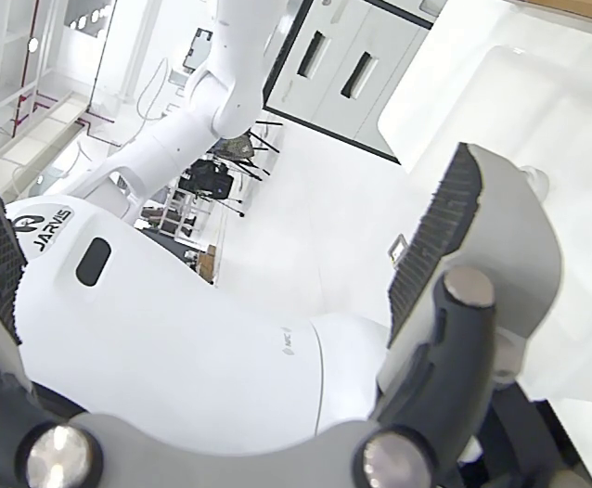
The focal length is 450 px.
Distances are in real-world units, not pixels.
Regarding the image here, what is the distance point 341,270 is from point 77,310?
8.212 feet

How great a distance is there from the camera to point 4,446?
0.065 m

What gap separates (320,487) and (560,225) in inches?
18.70

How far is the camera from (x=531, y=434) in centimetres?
9.1

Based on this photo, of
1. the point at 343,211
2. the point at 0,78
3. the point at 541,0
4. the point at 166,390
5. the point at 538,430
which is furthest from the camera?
the point at 0,78

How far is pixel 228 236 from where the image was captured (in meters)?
5.117

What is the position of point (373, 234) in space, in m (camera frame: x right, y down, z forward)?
(0.391, -0.050, 2.569)

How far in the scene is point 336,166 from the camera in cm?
337.6

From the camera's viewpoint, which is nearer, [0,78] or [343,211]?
[343,211]

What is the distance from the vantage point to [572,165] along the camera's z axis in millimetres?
466

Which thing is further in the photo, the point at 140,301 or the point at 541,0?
the point at 541,0

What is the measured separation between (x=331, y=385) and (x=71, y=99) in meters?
6.868

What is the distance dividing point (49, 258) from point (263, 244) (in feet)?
12.432

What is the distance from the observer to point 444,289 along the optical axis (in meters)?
0.084

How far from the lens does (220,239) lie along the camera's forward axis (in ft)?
17.341

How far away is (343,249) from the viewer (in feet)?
9.487

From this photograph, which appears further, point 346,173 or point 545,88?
point 346,173

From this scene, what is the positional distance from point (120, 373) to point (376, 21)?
956 millimetres

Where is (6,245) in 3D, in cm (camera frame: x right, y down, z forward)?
(-7.2, 0.1, 10.2)

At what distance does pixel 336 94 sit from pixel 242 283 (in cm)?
321.9

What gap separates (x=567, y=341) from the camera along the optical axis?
42.2 centimetres

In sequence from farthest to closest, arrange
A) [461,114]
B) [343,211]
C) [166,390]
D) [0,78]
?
[0,78] > [343,211] > [461,114] > [166,390]

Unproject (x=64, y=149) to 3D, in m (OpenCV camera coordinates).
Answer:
(-3.435, -1.310, 6.001)
